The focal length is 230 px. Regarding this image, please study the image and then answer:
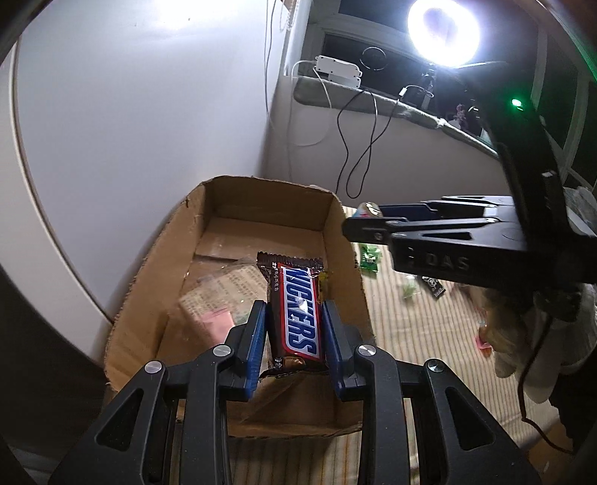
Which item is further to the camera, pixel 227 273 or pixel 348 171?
pixel 348 171

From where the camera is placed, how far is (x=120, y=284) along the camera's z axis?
0.492ft

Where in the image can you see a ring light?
(442,31)

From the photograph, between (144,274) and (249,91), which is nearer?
(144,274)

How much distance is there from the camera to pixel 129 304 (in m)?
0.124

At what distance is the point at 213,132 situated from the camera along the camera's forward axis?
27.5 centimetres

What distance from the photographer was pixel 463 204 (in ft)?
0.449

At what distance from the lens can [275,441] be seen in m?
0.121

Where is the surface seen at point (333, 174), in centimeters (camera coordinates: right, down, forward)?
(10.3, -20.2, 66.6)

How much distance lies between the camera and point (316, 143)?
2.012ft

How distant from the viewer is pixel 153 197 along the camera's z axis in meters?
0.182

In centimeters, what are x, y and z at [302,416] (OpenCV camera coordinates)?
(0.4, 13.0, 13.7)

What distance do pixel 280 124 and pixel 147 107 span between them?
1.666ft

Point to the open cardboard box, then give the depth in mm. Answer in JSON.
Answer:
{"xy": [157, 299], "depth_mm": 162}

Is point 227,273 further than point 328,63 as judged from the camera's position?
No

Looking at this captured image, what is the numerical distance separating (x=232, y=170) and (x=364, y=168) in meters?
0.402

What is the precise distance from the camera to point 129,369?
108 mm

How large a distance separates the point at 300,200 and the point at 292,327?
8.18 inches

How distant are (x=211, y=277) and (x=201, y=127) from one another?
183 millimetres

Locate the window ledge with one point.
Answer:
(387, 105)
